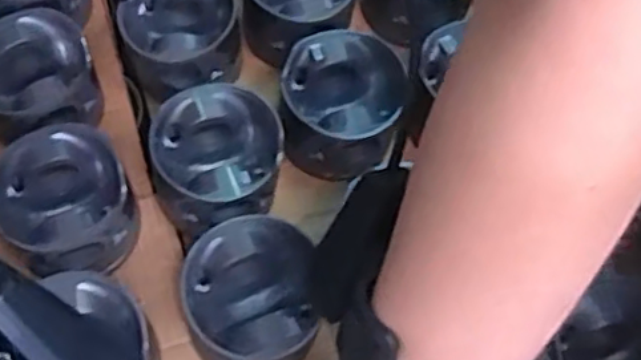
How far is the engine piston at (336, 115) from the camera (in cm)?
57.5
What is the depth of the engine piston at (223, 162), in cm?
55.7
